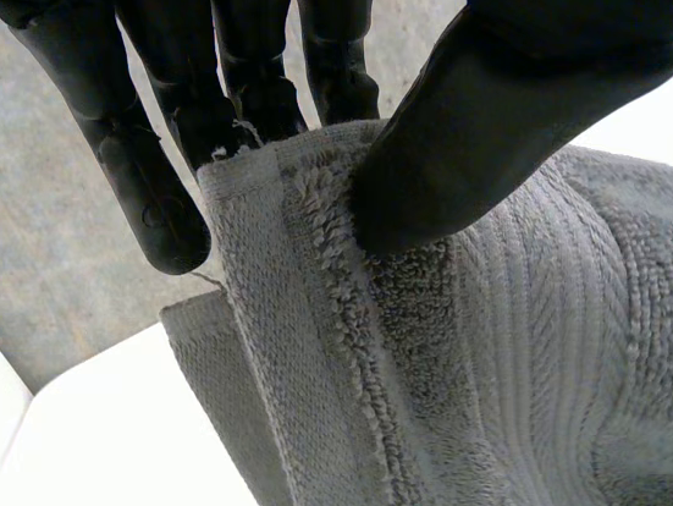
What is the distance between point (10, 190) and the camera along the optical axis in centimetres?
59.7

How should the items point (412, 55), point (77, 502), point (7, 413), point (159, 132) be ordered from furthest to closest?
point (412, 55) > point (159, 132) > point (7, 413) > point (77, 502)

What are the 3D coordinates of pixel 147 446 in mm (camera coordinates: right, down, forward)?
(-171, 175, 422)

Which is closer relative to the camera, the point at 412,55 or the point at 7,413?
the point at 7,413

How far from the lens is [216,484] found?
1.154 feet

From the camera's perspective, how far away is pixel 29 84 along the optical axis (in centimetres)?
58.5

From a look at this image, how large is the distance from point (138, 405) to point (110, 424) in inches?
1.26

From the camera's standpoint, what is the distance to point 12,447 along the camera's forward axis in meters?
0.506

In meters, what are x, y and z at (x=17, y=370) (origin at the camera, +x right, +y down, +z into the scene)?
(-0.434, 0.161, 0.629)

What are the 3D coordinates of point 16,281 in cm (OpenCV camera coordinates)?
(-42.7, 3.8, 61.9)

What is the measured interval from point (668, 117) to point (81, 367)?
88.8 centimetres

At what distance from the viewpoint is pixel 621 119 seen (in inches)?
29.14

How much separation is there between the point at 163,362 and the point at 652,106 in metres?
0.785

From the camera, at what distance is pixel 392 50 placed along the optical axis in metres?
0.757

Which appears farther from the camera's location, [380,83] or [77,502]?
[380,83]

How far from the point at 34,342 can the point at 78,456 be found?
10.60 inches

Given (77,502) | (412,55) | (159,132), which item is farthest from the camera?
(412,55)

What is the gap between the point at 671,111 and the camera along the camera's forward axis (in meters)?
0.696

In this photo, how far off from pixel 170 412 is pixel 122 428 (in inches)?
2.13

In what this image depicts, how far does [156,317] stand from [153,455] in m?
0.318

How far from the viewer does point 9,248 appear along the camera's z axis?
60.8cm

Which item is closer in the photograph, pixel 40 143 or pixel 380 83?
pixel 40 143

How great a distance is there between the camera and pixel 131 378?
559 millimetres
